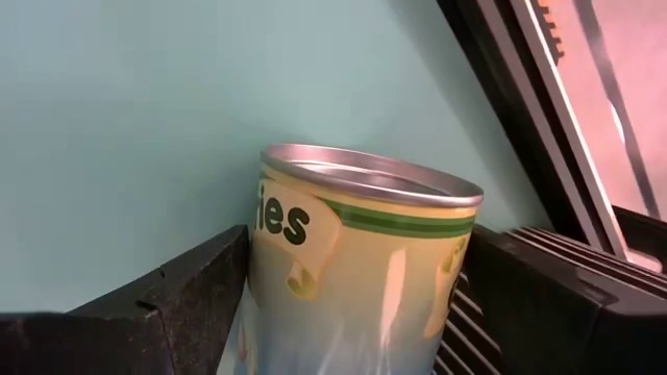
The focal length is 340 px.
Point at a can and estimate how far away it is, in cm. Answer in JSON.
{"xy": [365, 222], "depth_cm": 7.4}
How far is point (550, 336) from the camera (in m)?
0.07
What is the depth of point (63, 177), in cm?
10.6
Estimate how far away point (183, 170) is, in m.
0.12
